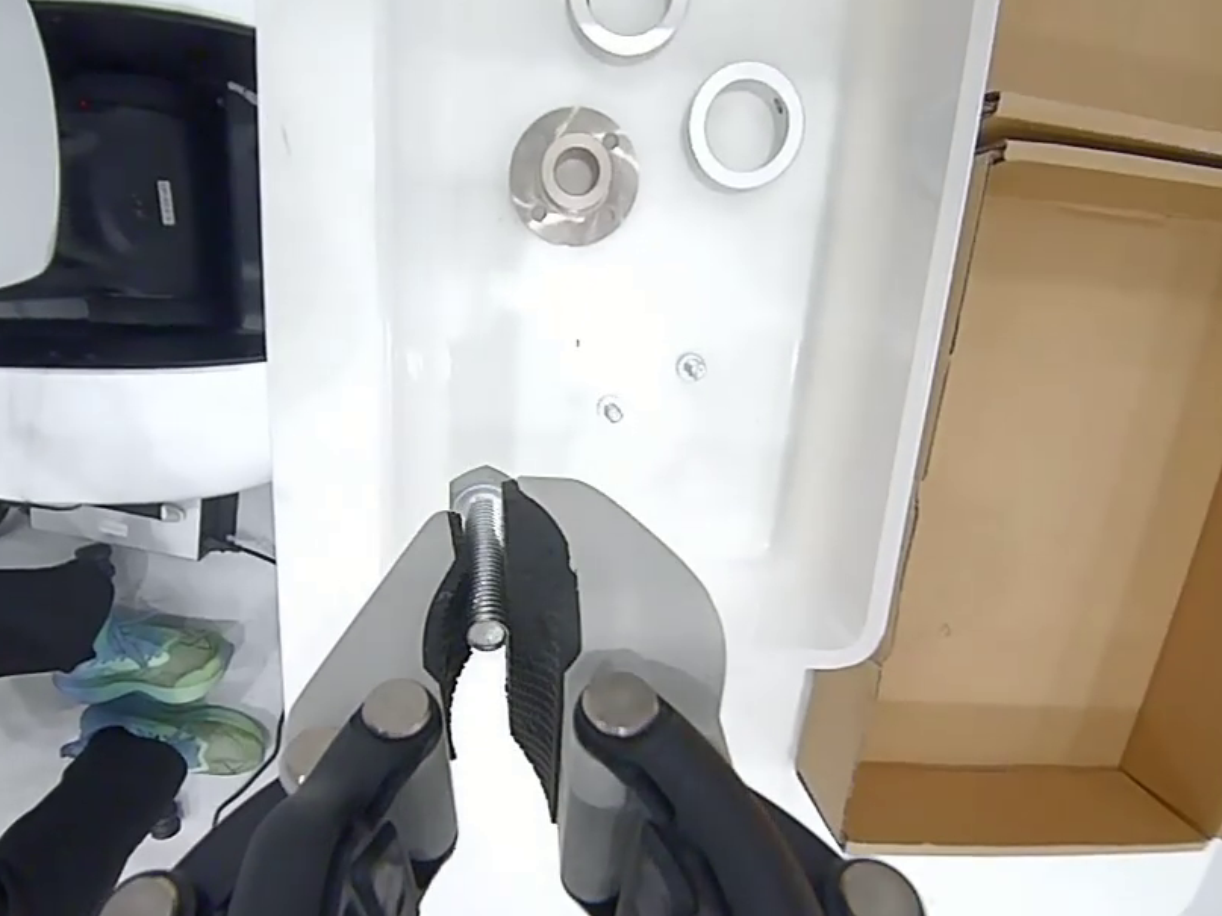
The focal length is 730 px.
How far are the metal flanged hub seen at (573,174) and the white tray seen at (918,259) from each other? Answer in metres. 0.143 meters.
Could you tell me the width of the metal flanged hub? Answer in metres. 0.057 meters.
The white tray and the metal flanged hub: which of them is farther from the lens? The metal flanged hub.
